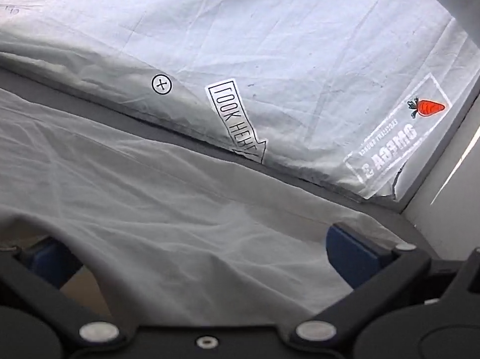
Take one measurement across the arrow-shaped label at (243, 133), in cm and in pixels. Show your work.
Real size ≈ 13.5 cm
Opposite edges: (217, 83), (258, 162)
Apparent size = √((258 - 217)² + (162 - 83)²) = 89 px
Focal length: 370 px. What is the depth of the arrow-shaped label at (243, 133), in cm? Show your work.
Distance from the camera = focal length × real size / apparent size = 370 × 13.5 / 89 = 56.1 cm
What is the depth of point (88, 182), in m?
0.309
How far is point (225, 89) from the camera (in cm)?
54.6
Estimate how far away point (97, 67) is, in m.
0.492
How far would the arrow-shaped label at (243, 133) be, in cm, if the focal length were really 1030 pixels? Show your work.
Distance from the camera = focal length × real size / apparent size = 1030 × 13.5 / 89 = 156.2 cm
